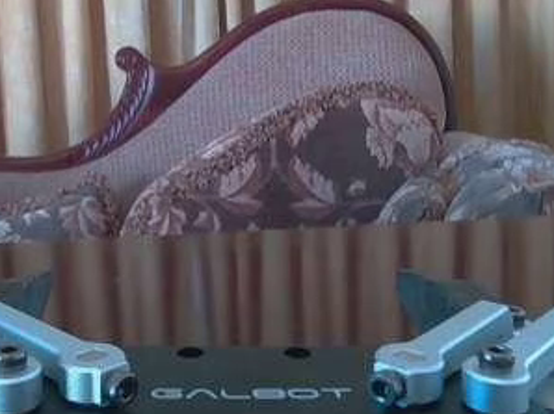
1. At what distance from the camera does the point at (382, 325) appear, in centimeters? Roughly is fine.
Close to 47 centimeters.
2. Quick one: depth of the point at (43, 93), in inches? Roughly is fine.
It's roughly 89 inches from the lens.
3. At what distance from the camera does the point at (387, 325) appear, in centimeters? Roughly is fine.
Depth: 47 centimeters.
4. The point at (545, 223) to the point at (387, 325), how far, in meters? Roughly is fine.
Close to 0.28 meters.
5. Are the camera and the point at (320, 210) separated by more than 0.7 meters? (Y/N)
Y
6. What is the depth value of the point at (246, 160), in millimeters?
Around 1586 millimeters.
